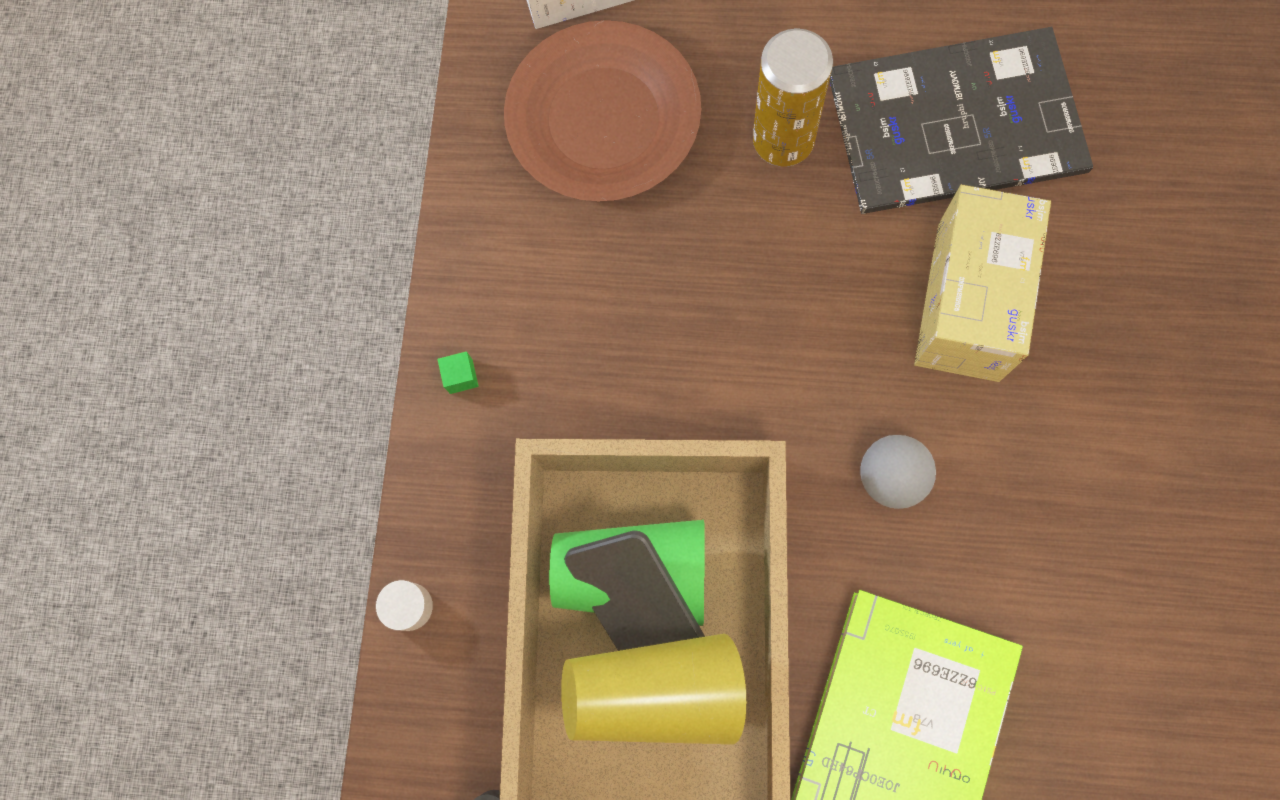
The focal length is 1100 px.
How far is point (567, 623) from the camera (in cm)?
85.9
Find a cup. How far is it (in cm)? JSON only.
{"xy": [657, 694], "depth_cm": 72.2}
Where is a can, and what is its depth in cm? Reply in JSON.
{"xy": [791, 96], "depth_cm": 82.0}
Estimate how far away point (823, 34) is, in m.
0.97
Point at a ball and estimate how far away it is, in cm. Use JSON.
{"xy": [898, 471], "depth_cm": 82.1}
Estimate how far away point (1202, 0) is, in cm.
95.8
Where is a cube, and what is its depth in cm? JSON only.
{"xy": [458, 372], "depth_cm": 88.8}
